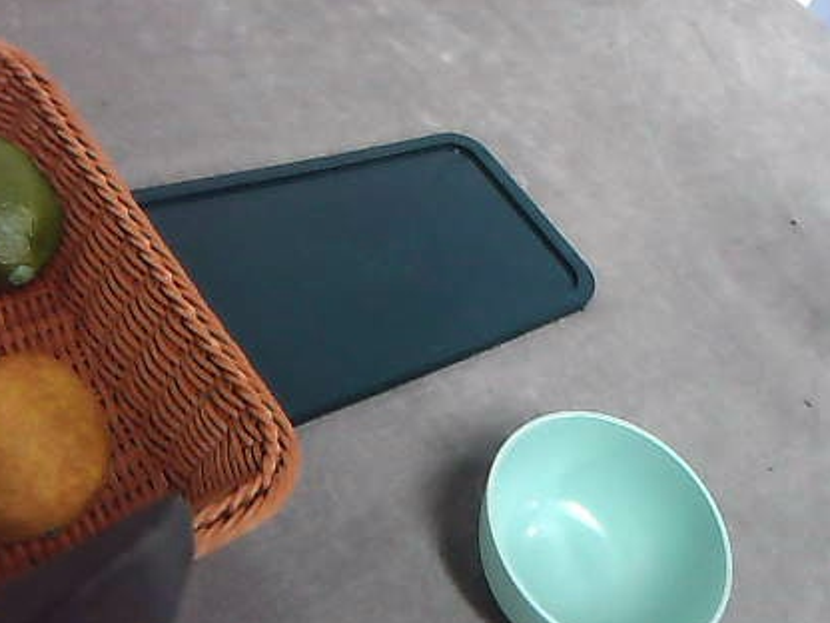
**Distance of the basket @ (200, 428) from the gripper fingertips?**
Roughly 29.0 centimetres

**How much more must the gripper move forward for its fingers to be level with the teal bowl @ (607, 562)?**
Roughly 26.9 centimetres

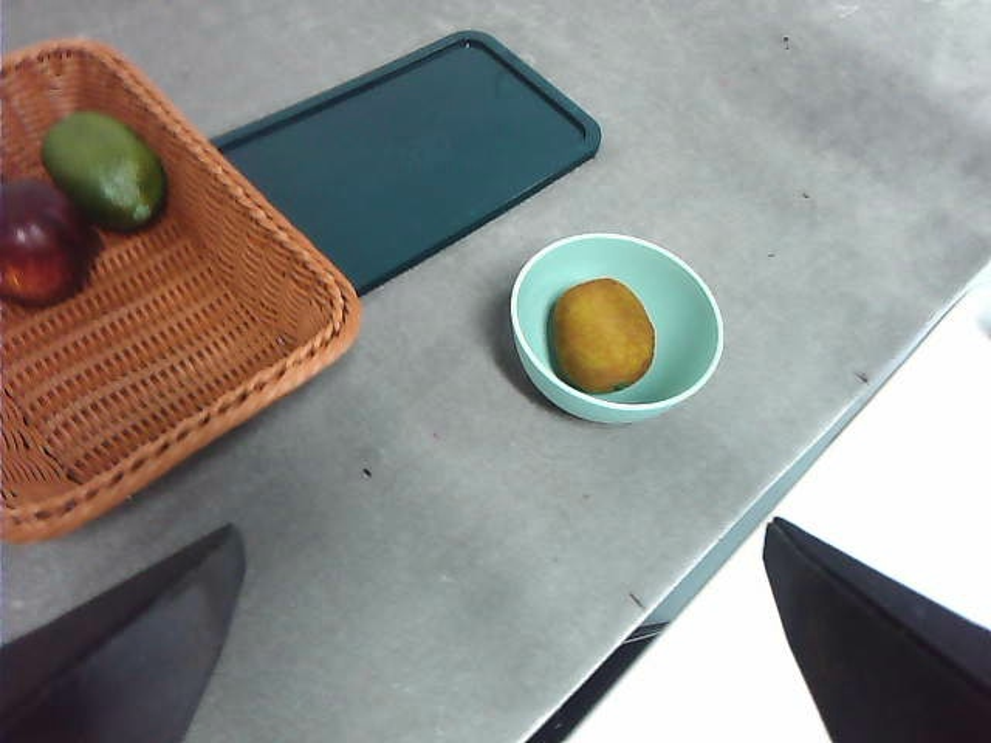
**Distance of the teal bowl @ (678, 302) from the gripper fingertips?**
Roughly 32.6 centimetres

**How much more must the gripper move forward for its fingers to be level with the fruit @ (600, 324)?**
Roughly 27.7 centimetres

